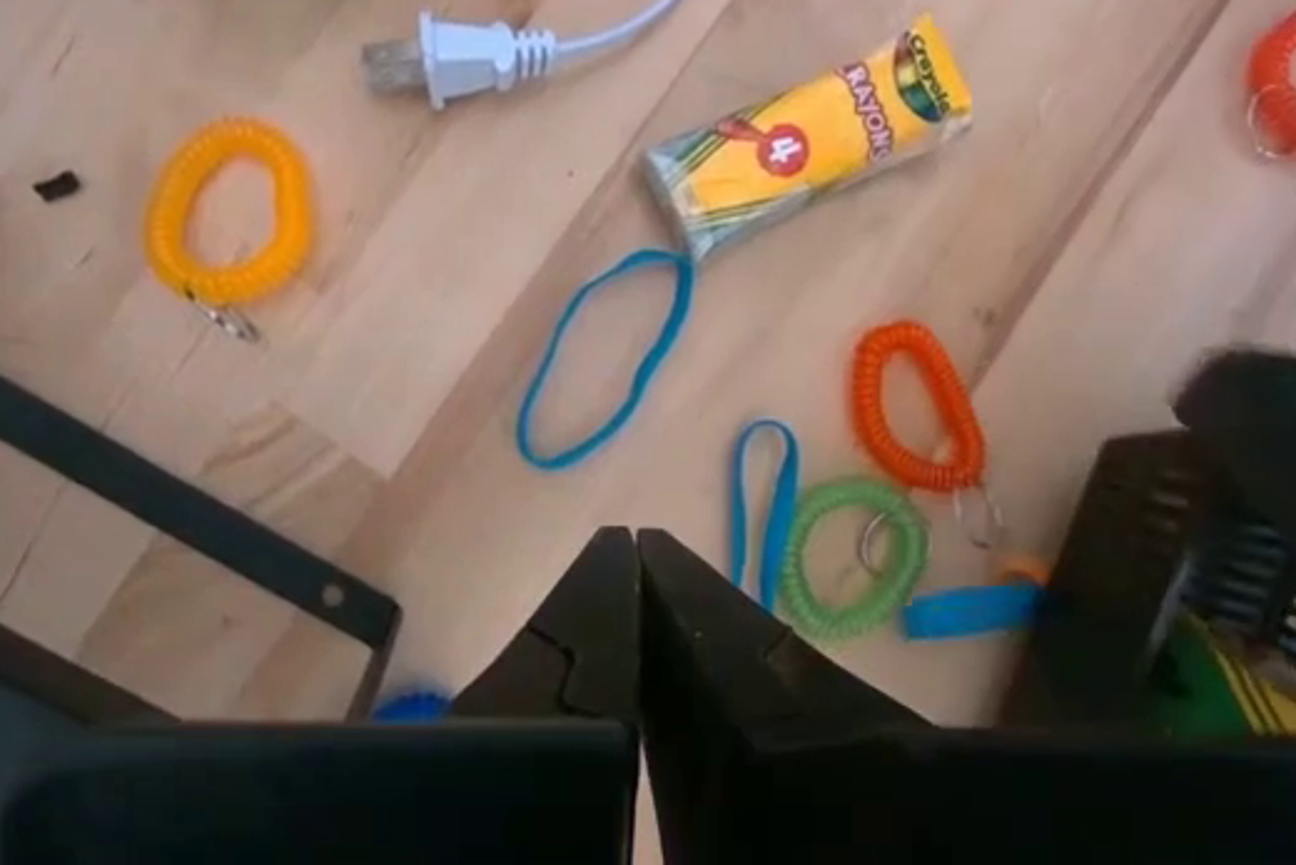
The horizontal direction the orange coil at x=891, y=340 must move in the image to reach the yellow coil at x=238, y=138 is left.
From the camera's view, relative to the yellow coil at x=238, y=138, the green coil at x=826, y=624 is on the right.
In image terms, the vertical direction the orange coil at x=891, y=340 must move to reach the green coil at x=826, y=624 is down.
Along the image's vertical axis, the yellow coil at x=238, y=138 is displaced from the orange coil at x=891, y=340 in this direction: up.
